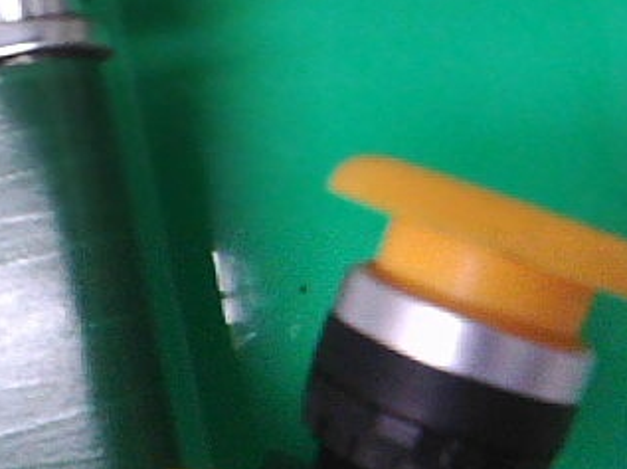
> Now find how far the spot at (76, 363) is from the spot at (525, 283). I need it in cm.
10cm
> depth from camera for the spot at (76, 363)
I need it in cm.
17cm
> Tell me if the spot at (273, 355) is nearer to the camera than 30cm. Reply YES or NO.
YES
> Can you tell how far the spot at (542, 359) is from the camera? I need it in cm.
10cm
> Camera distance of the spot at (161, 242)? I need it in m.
0.23m
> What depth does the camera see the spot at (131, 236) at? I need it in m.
0.18m
